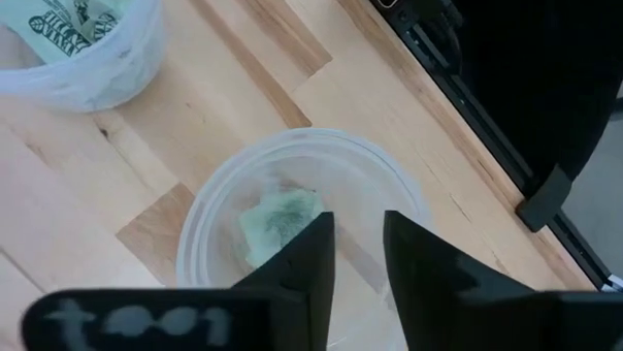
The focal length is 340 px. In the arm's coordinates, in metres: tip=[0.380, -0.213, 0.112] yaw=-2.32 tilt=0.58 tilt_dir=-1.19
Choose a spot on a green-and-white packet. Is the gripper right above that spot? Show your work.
Green-and-white packet: pixel (37, 8)
Going straight down, the gripper lands at: (302, 226)
Error right in the image: about -0.142 m
Error up in the image: about 0.108 m
Image right, in the arm's axes = (cos(yaw), sin(yaw)) = (cos(-2.32), sin(-2.32)) = (-0.681, -0.732)
Image up, in the arm's axes = (-sin(yaw), cos(yaw)) = (0.732, -0.681)
Move = error right * image right + error up * image up = -0.142 * (-0.681, -0.732) + 0.108 * (0.732, -0.681) = (0.176, 0.030) m
Target = tip + move = (0.380, -0.213) + (0.176, 0.030) = (0.556, -0.183) m
Length of the move = sqrt(0.176^2 + 0.030^2) = 0.179 m
Lined up (within 0.02 m)? 0.179 >= 0.02, so no
